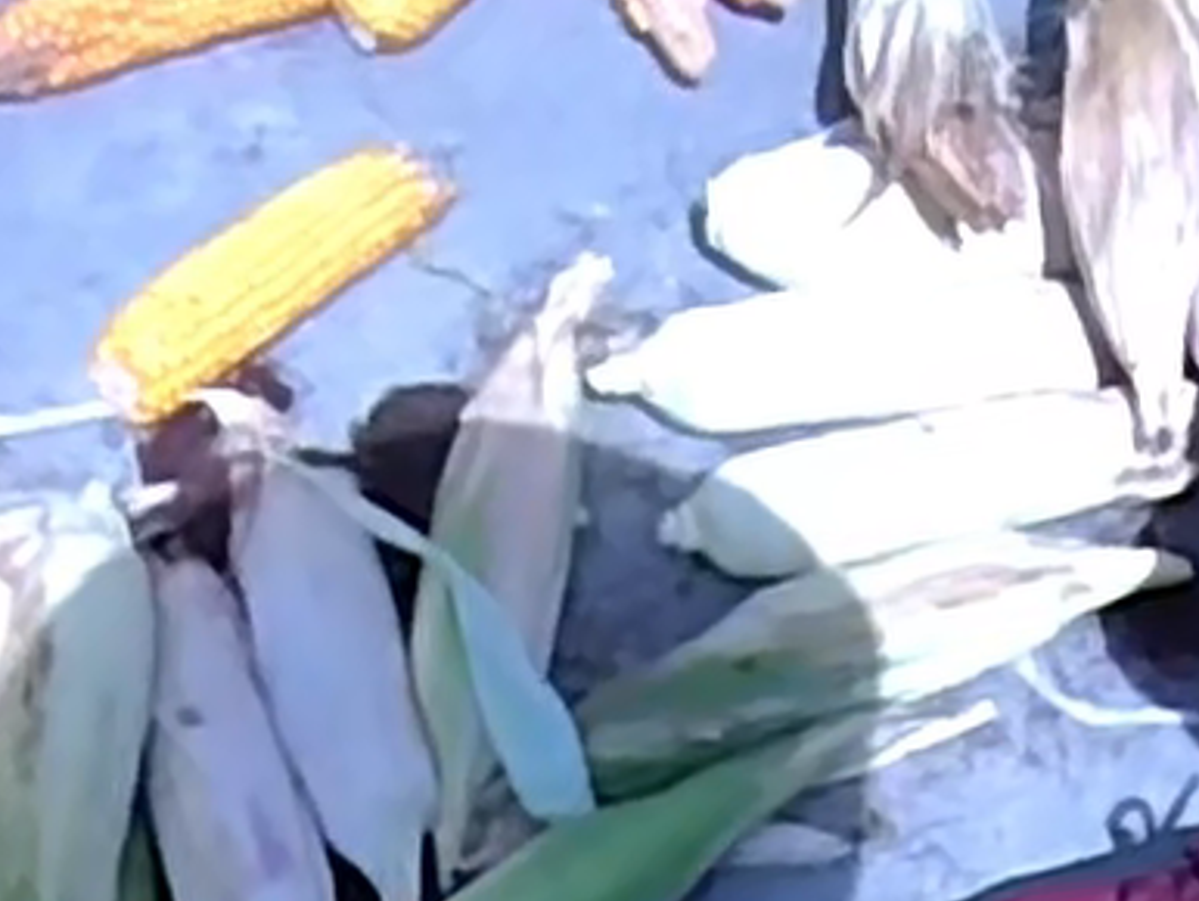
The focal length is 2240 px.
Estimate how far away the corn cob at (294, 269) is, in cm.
94.8
